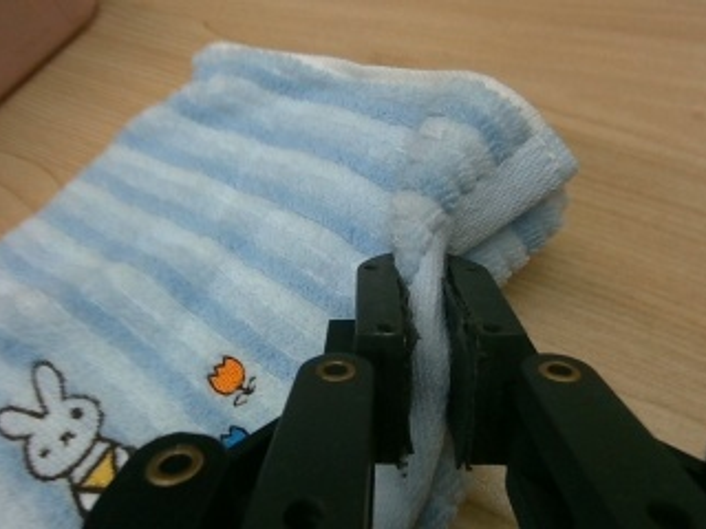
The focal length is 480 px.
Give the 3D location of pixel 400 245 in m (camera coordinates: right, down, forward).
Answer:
(0.010, -0.004, 0.096)

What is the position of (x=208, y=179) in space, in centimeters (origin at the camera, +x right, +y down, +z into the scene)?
(-4.3, -2.6, 14.7)

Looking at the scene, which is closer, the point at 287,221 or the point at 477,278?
the point at 477,278

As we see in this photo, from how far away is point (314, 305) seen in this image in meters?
0.101

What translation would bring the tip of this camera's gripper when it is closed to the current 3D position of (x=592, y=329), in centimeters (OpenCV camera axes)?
(4.6, 1.0, 0.6)

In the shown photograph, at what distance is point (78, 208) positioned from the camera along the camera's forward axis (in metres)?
0.159

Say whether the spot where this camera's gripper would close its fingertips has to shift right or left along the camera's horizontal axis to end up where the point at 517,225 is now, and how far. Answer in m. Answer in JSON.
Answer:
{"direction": "right", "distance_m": 0.022}

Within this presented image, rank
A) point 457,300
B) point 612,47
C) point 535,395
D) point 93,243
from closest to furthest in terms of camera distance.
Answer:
point 535,395, point 457,300, point 93,243, point 612,47

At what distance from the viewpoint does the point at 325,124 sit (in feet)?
0.450

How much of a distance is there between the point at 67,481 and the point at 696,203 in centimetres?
17.5

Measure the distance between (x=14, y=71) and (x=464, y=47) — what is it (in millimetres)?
198

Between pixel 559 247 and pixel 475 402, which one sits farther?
pixel 559 247

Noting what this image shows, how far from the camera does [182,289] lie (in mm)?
116

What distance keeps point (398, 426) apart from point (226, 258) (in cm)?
6.4

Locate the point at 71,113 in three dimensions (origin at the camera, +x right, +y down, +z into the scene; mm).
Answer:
(-119, -64, 209)

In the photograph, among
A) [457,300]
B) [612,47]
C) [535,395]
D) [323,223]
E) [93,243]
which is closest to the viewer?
[535,395]

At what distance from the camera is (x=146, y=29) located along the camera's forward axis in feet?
0.761

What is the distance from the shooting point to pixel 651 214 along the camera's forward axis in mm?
131

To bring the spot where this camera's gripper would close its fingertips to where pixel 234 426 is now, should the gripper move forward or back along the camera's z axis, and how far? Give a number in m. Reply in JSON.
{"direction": "back", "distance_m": 0.019}

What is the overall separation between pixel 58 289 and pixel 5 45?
144mm

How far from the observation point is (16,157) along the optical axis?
0.200 metres

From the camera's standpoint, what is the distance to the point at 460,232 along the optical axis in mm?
97

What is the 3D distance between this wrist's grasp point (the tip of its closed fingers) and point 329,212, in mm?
27

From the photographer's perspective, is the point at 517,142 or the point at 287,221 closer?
the point at 517,142

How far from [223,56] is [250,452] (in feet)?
0.495

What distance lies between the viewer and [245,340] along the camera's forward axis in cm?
10.1

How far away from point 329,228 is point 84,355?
62mm
